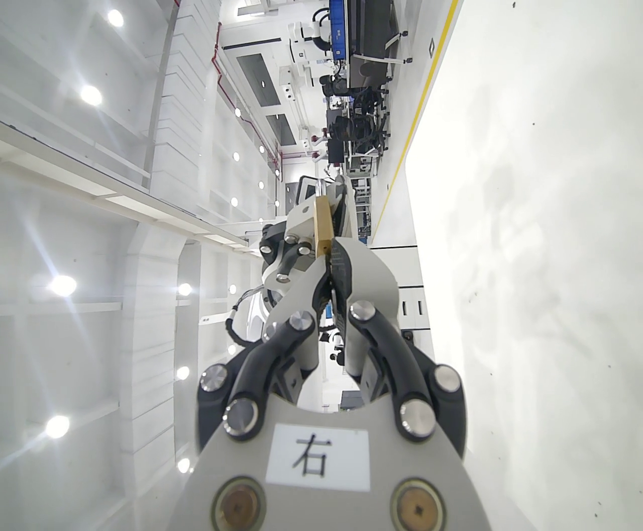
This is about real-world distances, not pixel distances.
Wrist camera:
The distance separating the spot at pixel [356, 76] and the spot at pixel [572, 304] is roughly 393.6 centimeters.
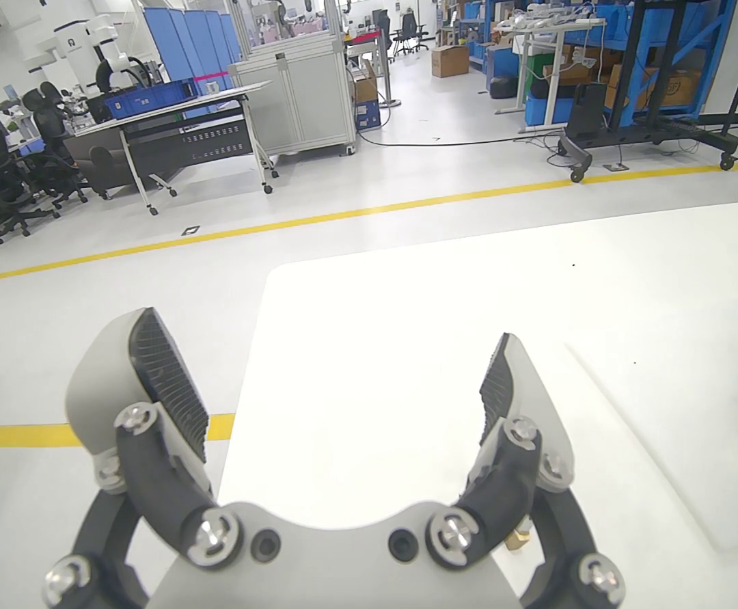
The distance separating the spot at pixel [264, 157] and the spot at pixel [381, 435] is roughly 302.2 centimeters.
